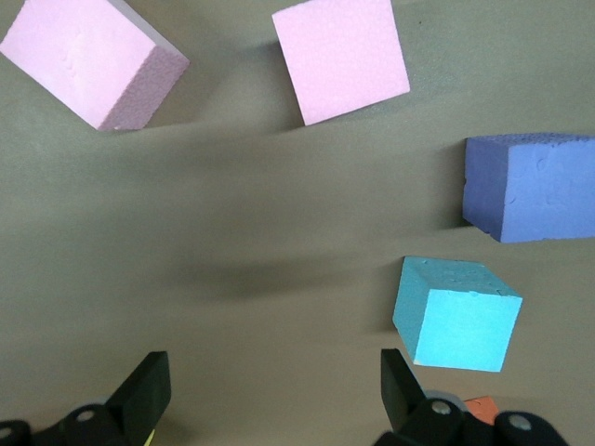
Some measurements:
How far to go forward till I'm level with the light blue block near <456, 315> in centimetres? 6.8
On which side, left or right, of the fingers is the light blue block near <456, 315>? right
